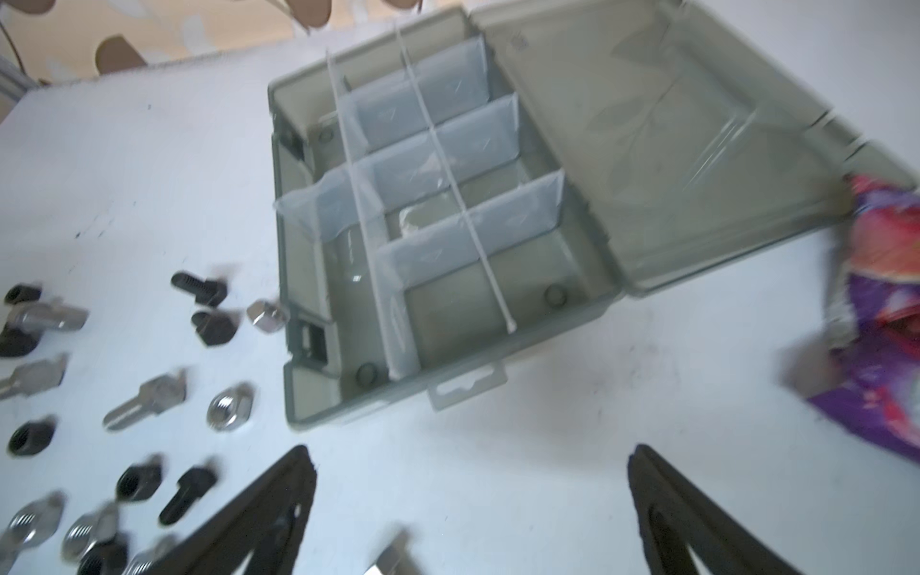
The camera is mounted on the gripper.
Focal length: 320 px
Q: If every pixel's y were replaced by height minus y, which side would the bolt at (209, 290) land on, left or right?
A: left
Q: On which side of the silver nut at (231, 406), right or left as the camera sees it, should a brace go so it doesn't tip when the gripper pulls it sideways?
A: right
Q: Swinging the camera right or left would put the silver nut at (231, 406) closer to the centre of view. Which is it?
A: left
